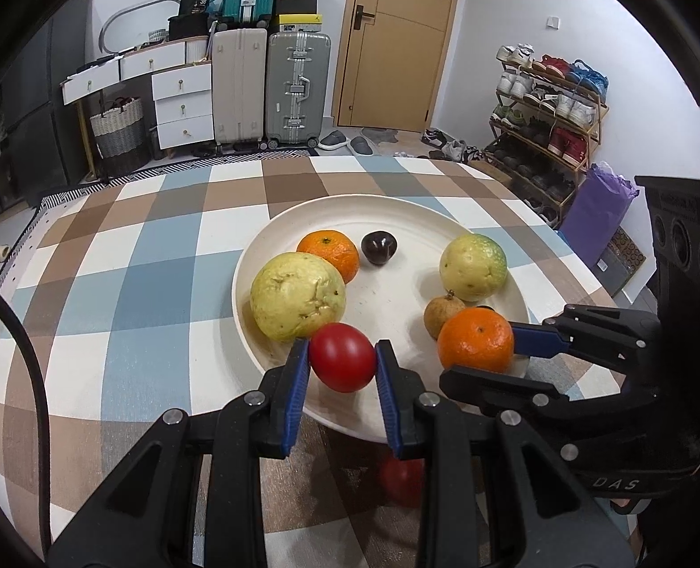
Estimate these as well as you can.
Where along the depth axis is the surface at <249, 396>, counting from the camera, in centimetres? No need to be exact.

~8 centimetres

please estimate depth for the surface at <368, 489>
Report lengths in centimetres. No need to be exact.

~12 centimetres

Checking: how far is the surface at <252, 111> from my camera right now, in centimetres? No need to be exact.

~140 centimetres

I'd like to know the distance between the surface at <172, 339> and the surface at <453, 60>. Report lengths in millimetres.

~2924 millimetres

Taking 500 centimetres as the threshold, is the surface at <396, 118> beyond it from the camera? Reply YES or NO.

NO

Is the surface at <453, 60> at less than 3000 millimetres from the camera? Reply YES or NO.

YES

